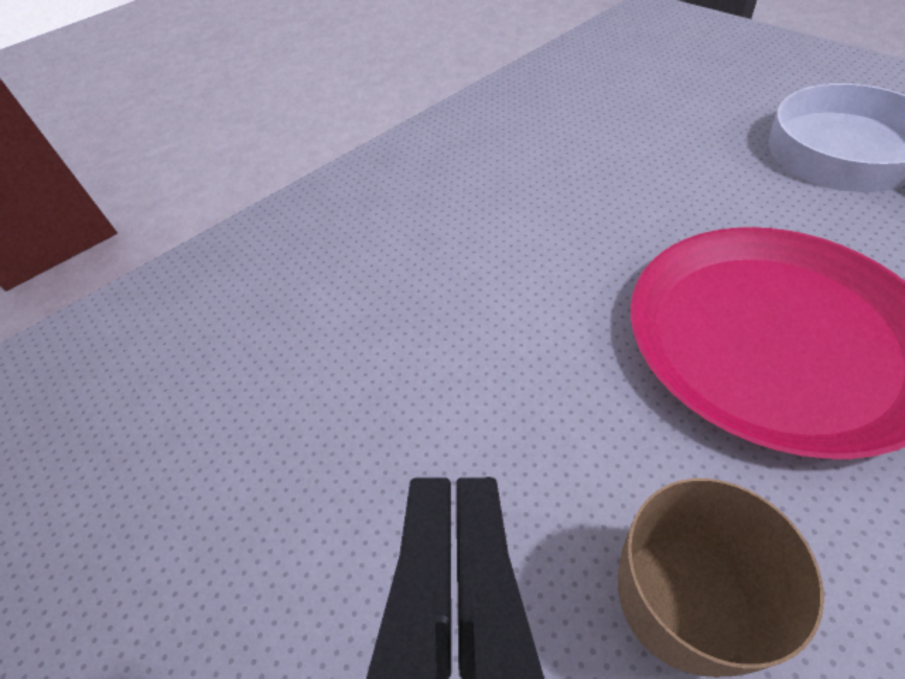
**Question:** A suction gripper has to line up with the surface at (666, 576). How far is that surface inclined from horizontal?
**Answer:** 0 deg

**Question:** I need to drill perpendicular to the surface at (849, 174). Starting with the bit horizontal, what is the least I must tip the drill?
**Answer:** 4 deg

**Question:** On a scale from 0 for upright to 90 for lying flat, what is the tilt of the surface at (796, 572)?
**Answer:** 1 deg

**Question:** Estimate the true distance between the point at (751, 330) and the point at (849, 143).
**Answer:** 27.9 cm

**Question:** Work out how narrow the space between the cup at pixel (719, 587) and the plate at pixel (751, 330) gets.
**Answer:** 6.6 cm

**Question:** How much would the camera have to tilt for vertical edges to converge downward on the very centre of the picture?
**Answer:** 38 deg

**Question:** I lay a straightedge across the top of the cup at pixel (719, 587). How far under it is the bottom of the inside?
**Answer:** 7.1 cm

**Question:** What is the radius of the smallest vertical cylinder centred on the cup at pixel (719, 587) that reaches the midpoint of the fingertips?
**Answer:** 10.8 cm

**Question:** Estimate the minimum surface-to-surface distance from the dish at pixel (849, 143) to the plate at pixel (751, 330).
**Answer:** 9.6 cm

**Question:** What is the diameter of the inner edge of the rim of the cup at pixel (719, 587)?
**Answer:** 7.7 cm

